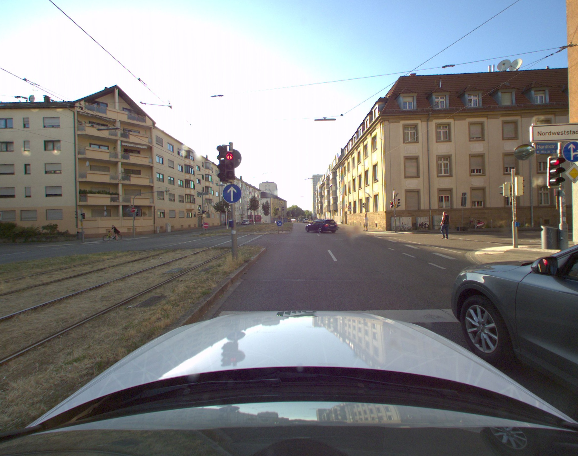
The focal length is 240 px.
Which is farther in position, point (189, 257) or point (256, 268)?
point (189, 257)

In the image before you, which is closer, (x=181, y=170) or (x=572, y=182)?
(x=572, y=182)

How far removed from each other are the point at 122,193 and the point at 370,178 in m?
32.7

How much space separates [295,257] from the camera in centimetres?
952

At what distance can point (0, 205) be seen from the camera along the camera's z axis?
30138 millimetres

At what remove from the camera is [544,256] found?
6.70ft

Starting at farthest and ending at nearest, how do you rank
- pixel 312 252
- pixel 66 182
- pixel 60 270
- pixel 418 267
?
pixel 66 182
pixel 312 252
pixel 60 270
pixel 418 267

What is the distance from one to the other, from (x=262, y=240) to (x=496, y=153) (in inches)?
989

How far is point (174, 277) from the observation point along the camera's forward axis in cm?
654

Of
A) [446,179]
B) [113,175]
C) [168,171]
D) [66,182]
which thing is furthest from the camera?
[168,171]

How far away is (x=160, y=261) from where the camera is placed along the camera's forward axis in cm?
940

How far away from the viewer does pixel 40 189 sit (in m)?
30.0

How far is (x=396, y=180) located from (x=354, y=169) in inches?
517

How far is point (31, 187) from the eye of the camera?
2998 cm

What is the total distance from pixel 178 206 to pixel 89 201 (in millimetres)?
14456

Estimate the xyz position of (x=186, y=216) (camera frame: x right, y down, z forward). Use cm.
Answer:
(-1911, -214, 4613)

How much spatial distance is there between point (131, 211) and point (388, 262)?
2944 cm

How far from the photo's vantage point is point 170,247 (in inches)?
555

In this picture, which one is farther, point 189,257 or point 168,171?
point 168,171

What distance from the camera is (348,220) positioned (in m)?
41.6

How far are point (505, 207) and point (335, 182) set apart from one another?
105ft

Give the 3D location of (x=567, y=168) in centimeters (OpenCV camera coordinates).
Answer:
(793, -166, 674)

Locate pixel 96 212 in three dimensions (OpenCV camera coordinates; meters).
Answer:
(-24.50, -1.93, 31.64)
